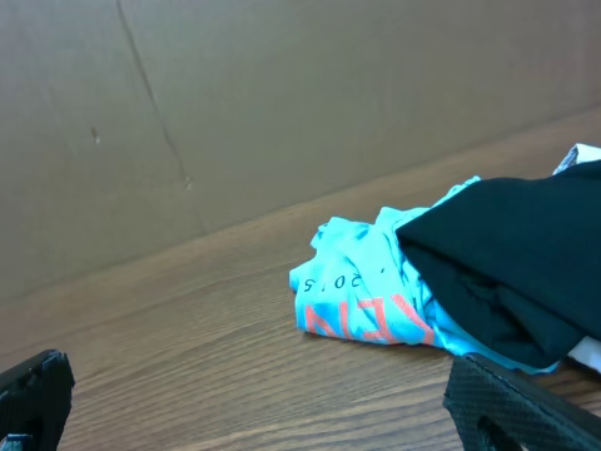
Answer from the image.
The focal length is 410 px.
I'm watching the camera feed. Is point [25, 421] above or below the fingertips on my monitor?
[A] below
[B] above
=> A
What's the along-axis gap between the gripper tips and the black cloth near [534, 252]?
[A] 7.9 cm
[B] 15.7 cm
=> B
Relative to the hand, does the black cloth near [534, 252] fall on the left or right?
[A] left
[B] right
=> B
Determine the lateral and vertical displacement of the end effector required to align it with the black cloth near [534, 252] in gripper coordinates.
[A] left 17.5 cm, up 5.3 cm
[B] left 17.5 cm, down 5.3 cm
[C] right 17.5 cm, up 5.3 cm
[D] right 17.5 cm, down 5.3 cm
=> D
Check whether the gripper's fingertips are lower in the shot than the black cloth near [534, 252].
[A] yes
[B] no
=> A
